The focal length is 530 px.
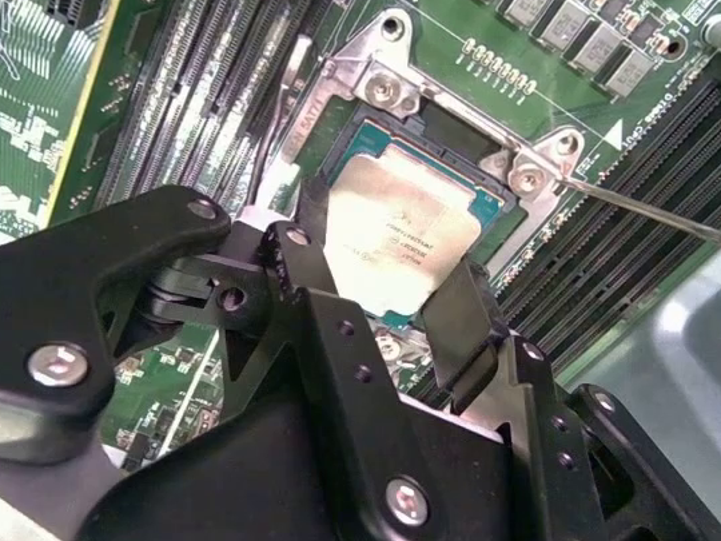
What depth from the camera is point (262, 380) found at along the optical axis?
93 millimetres

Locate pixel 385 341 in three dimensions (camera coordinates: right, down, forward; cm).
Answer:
(0.8, 2.3, 17.4)

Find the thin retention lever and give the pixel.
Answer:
(670, 218)

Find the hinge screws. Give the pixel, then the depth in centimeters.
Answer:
(389,84), 13.1 centimeters

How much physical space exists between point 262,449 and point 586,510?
49mm

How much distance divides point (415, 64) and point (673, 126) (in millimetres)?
71

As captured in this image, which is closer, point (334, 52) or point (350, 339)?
point (350, 339)

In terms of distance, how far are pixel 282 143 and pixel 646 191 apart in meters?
0.10

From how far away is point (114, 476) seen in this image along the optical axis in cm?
6.1

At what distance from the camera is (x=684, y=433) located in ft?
0.49

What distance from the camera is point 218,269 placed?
0.10 m

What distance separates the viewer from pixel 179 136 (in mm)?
142

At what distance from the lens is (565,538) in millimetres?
71

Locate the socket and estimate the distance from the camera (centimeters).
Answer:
(441, 123), 14.0 centimeters

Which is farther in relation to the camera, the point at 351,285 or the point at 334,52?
the point at 351,285

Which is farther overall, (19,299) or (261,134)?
(261,134)

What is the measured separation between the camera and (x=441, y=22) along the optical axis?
12.9cm

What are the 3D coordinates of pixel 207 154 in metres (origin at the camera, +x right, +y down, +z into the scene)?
(-0.042, -0.032, 0.145)

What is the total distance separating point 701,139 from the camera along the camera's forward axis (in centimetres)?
14.1

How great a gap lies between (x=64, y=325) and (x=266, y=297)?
44 mm
